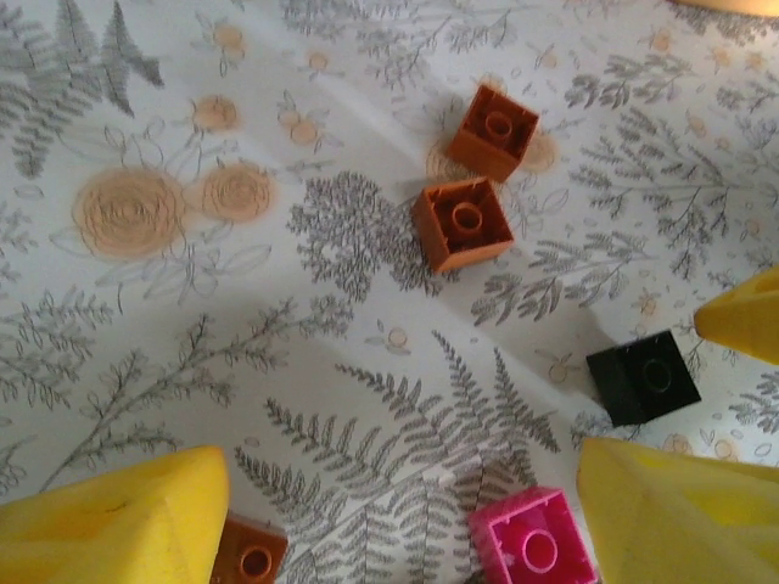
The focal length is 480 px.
Q: If a tracker's offset is estimated x minus true x (rightward positive), and it put the estimate on the orange lego at pixel (250, 563) when the truth was the pink lego at pixel (536, 554), is the offset negative or positive?
A: negative
Q: If a wipe transition reveals the image starting from the right edge, is the gripper revealed before or after the orange lego at pixel (250, 563)?
A: before
Q: Should a centred tool travel away from or towards the right side of the frame to grab the pink lego at pixel (536, 554)?
A: towards
